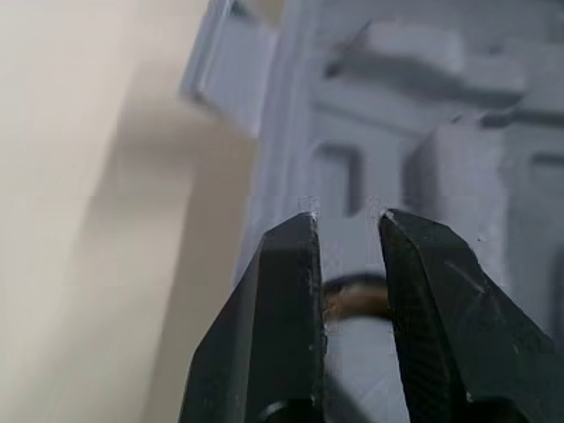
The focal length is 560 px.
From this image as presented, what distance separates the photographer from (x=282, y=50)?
0.14 m

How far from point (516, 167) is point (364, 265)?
0.182 ft

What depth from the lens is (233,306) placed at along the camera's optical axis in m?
0.07

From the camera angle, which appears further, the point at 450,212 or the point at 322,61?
the point at 322,61

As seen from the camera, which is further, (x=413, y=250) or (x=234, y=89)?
(x=234, y=89)

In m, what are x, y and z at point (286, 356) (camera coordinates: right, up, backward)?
(0.001, -0.016, -0.062)

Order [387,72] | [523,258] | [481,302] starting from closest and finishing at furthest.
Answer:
1. [481,302]
2. [523,258]
3. [387,72]

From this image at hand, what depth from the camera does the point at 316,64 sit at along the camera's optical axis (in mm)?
158

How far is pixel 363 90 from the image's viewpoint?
0.15 metres

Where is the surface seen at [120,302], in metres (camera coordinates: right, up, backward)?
(-0.033, -0.019, -0.115)

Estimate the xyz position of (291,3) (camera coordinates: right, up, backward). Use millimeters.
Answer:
(3, 61, -159)

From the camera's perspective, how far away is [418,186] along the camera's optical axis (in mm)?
130

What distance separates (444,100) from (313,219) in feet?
0.24

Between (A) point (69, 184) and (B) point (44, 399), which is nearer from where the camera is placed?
(B) point (44, 399)

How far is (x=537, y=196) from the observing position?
13.7 cm

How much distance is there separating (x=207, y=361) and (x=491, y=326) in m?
0.03

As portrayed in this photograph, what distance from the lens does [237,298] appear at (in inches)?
2.95

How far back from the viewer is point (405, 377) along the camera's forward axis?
79 millimetres

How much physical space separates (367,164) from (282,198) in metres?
0.03

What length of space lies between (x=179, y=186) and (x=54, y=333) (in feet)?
0.14

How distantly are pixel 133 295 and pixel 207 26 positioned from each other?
0.07 m

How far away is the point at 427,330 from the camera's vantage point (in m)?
0.07

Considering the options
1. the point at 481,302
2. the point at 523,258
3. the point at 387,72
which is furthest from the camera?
the point at 387,72
